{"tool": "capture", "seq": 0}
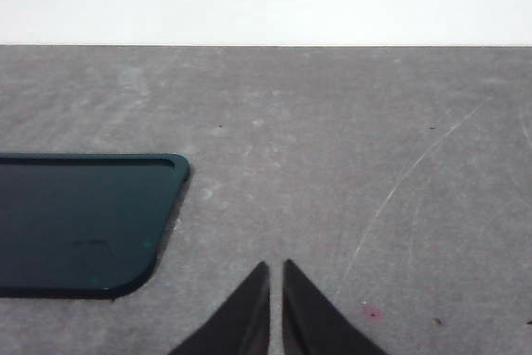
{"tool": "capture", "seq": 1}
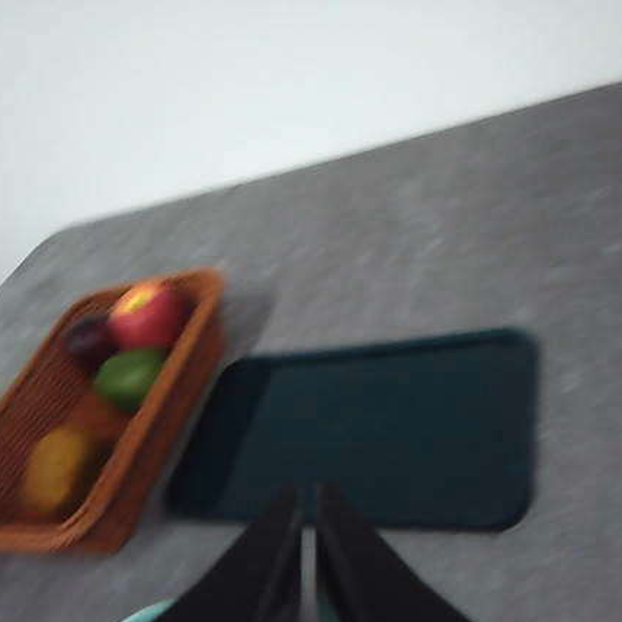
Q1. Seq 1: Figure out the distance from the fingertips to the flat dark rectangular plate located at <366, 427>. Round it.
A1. I estimate 34 cm.

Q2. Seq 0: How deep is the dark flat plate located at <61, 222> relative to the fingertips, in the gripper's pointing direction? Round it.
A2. 18 cm.

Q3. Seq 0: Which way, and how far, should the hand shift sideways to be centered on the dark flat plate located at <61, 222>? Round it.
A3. 16 cm left, more or less.

